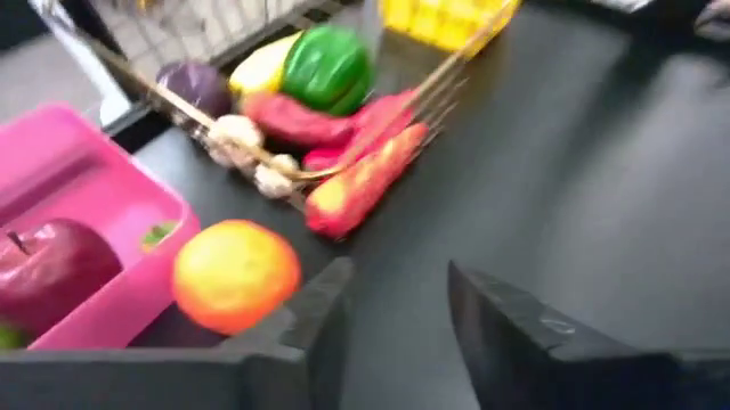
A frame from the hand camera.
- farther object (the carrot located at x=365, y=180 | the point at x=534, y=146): The point at x=534, y=146.
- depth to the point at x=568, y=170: 0.33 m.
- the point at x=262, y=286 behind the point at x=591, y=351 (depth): 0.16 m.
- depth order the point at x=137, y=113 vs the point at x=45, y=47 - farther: The point at x=45, y=47.
